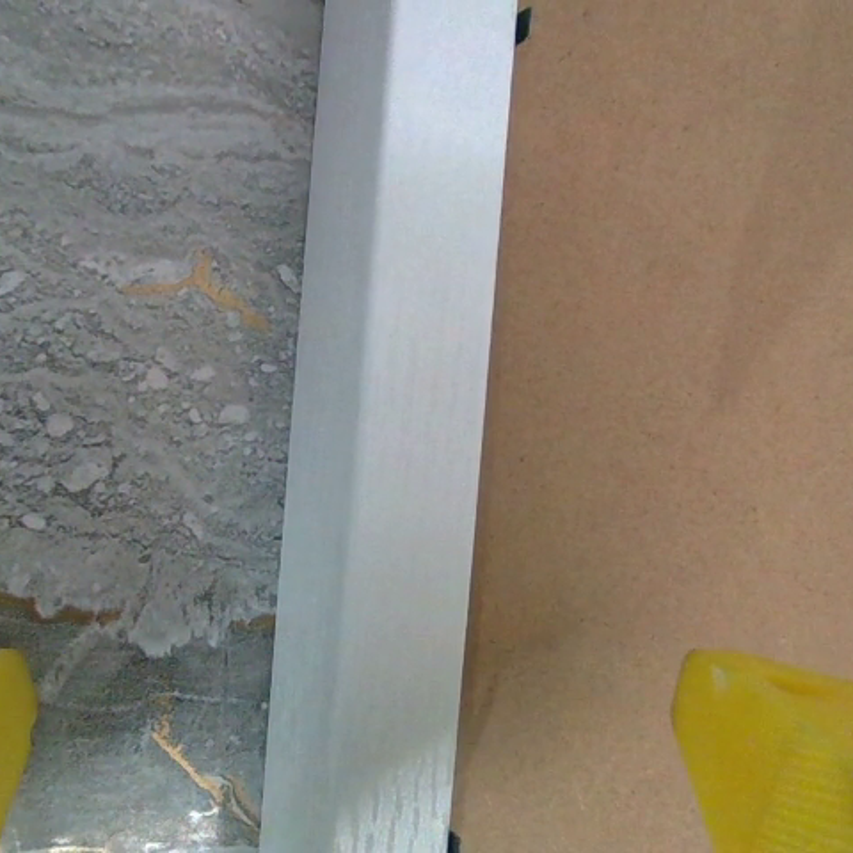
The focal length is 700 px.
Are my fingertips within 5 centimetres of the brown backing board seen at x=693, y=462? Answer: no
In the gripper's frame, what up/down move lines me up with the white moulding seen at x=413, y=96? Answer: up: 7.2 centimetres
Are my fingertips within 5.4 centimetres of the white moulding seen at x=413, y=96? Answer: no
